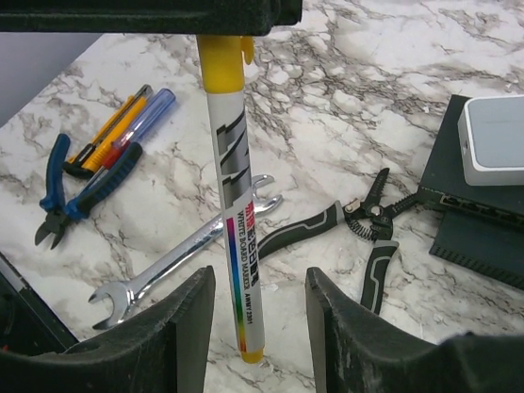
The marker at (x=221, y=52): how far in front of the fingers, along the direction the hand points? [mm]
8 millimetres
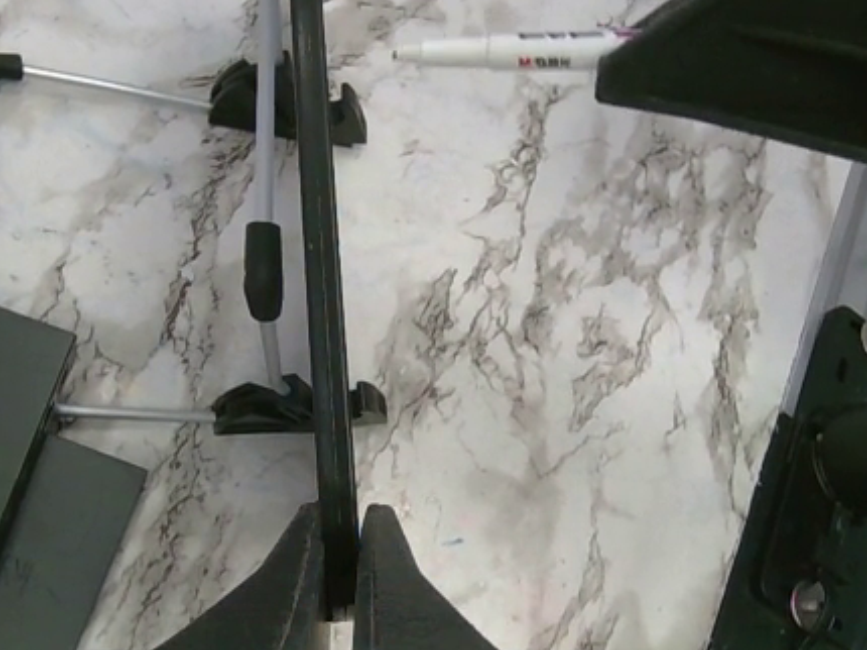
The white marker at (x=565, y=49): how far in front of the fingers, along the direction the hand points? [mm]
143 millimetres
